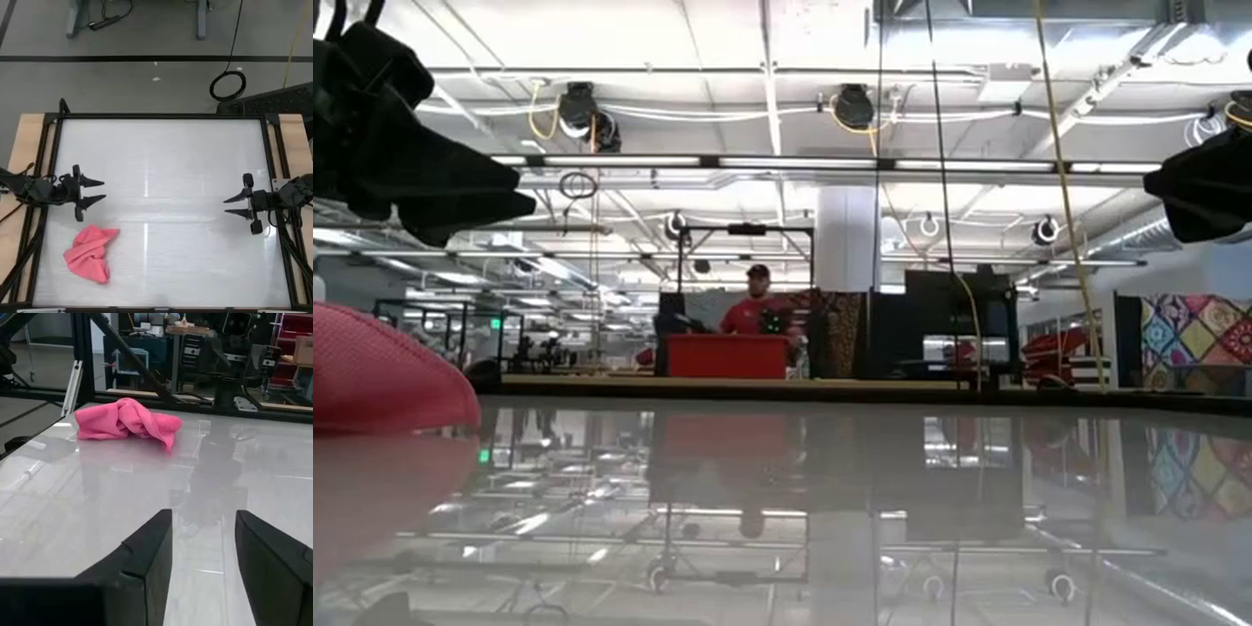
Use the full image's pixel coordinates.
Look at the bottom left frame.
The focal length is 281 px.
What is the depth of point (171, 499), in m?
0.368
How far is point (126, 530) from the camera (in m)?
0.308
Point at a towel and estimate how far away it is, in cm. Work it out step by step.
Location: (128, 423)
Opposite edges: (73, 414), (179, 429)
Size in the image = sqrt((179 - 73)**2 + (429 - 414)**2) = 107 px
True size ~ 18.8 cm
Depth = focal length * true size / size in the image = 281 * 18.8 / 107 = 49.4 cm
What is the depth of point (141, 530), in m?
0.083
